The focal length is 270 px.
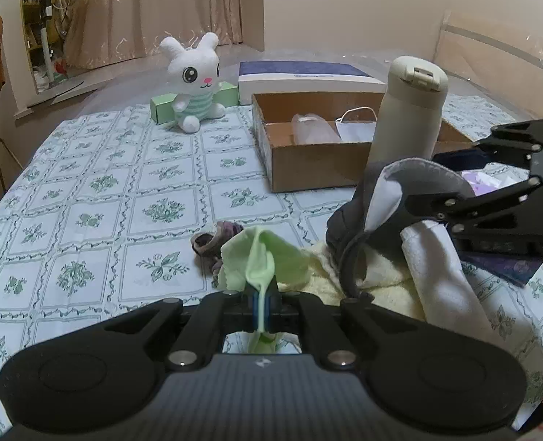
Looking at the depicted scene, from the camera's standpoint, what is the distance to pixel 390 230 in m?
0.211

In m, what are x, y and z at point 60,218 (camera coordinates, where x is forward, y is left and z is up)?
(0.284, 0.283, 0.001)

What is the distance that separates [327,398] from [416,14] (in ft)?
6.496

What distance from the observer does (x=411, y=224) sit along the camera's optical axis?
0.657 feet

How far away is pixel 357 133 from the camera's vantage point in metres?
0.446

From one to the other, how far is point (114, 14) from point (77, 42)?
0.346 m

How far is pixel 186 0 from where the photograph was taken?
1.398 m

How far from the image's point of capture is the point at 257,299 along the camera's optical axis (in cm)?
11.1

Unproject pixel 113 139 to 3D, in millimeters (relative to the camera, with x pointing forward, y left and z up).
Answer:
(456, 313, 159)

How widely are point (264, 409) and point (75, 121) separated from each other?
0.765 meters

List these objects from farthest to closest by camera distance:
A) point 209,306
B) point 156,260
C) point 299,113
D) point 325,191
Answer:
point 299,113 > point 325,191 > point 156,260 > point 209,306

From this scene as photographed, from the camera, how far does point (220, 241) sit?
21.9 centimetres

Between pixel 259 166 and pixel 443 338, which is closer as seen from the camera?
pixel 443 338

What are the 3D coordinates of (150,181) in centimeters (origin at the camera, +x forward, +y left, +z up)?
(34.8, 16.7, 5.3)

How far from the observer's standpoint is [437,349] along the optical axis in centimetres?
5.5

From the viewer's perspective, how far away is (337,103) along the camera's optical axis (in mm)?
478

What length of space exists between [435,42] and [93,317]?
216.5cm

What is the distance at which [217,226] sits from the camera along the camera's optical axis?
0.750 ft

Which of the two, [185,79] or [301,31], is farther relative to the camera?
[301,31]

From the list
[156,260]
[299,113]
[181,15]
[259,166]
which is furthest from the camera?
[181,15]

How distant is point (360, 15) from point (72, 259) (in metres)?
1.672

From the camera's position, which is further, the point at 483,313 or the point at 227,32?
the point at 227,32

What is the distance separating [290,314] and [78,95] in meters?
1.520
